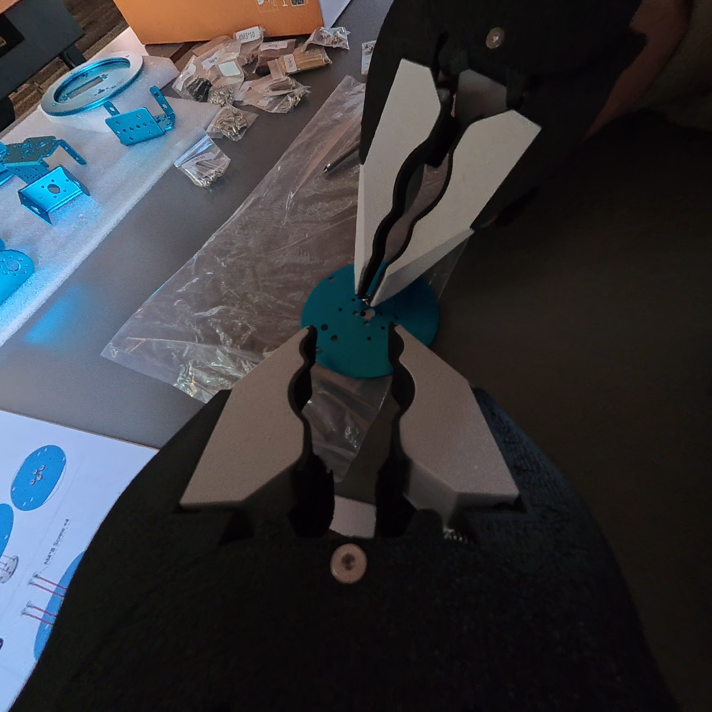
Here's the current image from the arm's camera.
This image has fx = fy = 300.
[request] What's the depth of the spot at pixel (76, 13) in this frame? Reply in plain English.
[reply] The spot at pixel (76, 13) appears at a camera distance of 102.1 inches.
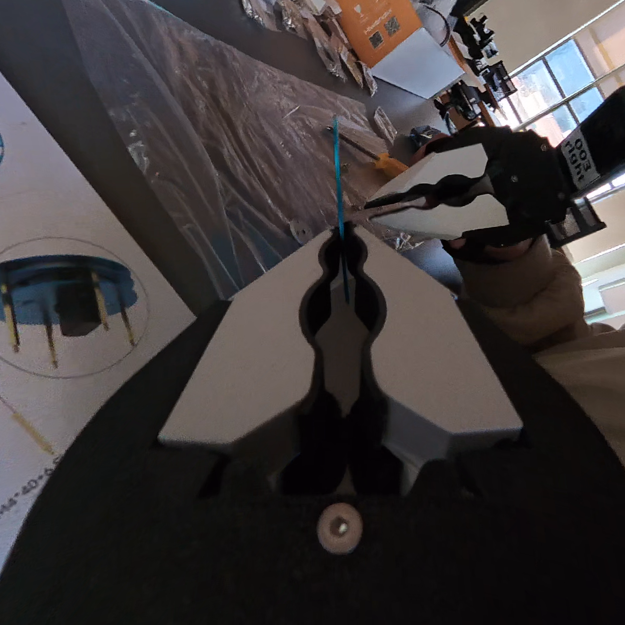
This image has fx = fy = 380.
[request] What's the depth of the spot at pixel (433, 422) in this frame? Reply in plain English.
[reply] The spot at pixel (433, 422) appears at a camera distance of 2.7 inches.
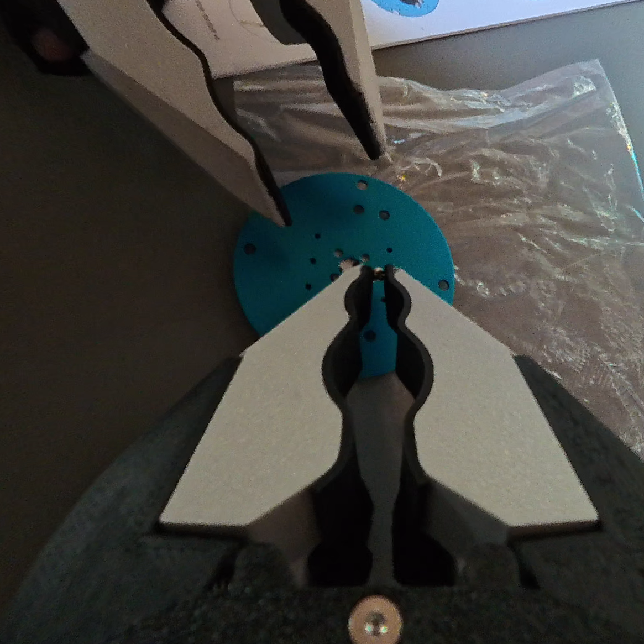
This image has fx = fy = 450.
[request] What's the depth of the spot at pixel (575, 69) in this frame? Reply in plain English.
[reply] The spot at pixel (575, 69) appears at a camera distance of 8.1 inches.
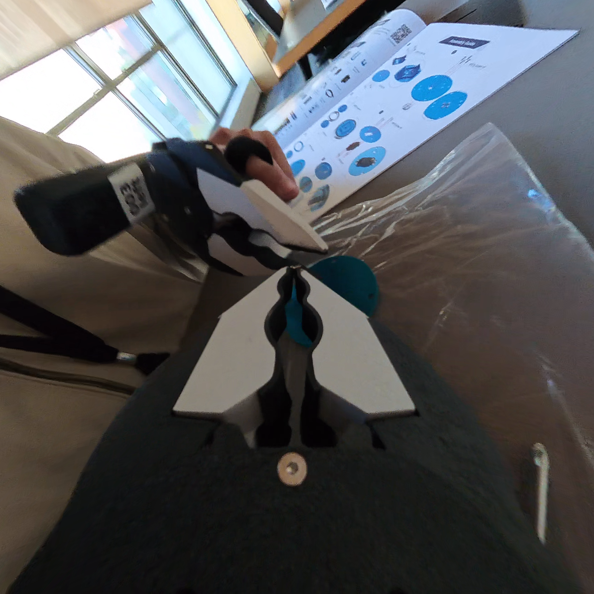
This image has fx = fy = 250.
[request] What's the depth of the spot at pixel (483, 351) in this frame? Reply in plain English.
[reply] The spot at pixel (483, 351) appears at a camera distance of 4.9 inches.
